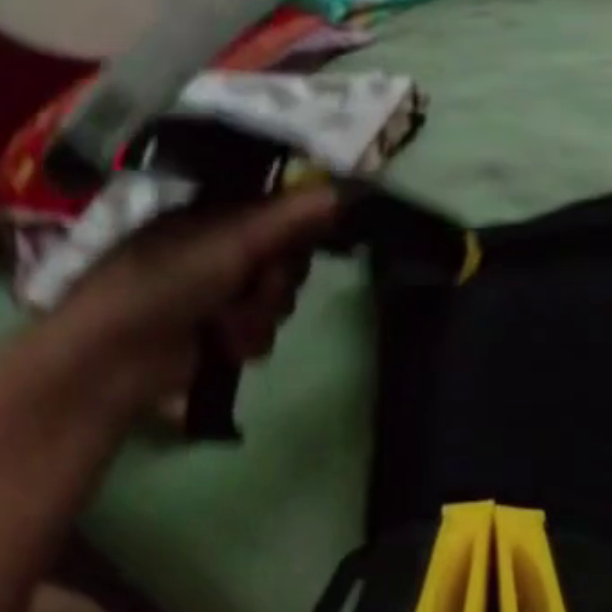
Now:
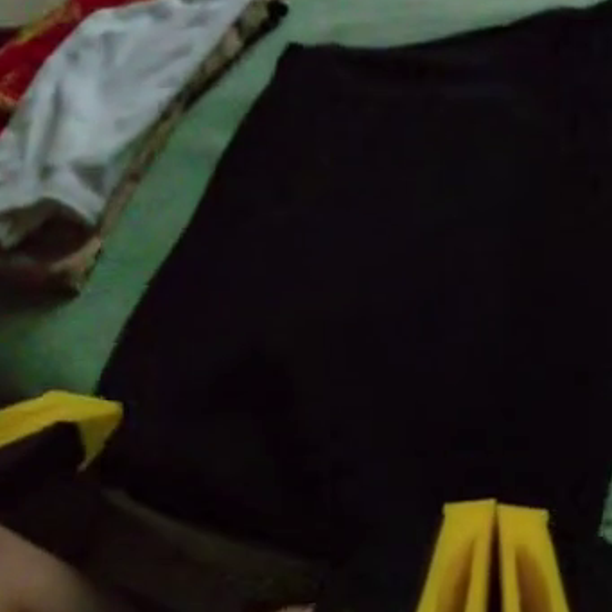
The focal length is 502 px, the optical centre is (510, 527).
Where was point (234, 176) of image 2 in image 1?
[407, 355]
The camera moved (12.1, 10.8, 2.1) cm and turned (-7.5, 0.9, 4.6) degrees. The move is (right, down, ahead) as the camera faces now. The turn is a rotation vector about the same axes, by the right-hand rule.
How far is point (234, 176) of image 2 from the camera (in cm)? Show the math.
In image 1: (407, 355)
Lens distortion: too large to triangulate
Depth by eye ≈ 29.0 cm
